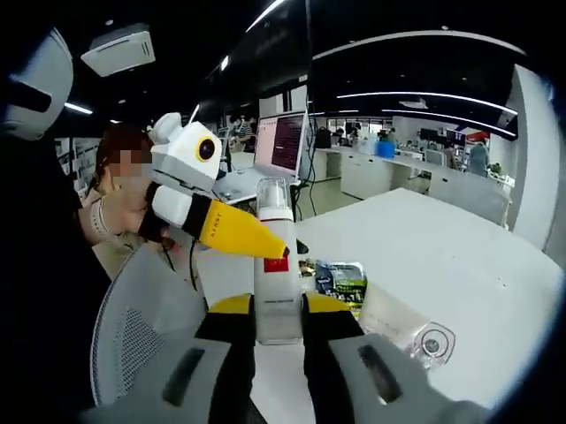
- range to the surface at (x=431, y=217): 23.6 in
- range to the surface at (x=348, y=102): 173.4 in
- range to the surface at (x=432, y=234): 19.0 in
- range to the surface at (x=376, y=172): 94.3 in
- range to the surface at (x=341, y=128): 172.6 in
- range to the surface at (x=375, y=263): 15.9 in
